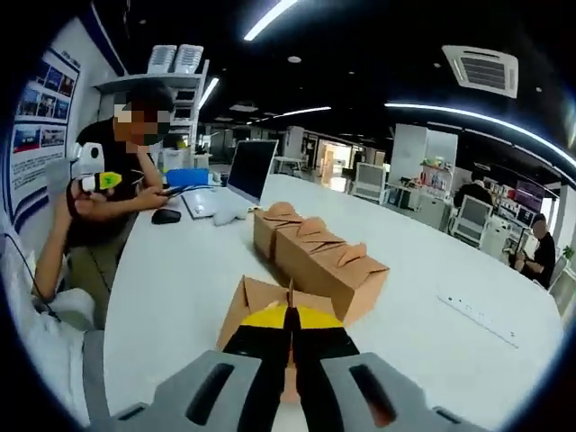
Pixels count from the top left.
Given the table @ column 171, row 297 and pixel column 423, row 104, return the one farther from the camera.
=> pixel column 423, row 104
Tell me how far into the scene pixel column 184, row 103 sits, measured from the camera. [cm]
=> approximately 242.6 cm
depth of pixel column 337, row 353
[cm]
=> approximately 6.2 cm
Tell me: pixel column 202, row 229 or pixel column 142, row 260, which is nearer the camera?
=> pixel column 142, row 260
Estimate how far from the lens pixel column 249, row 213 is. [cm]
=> approximately 65.6 cm
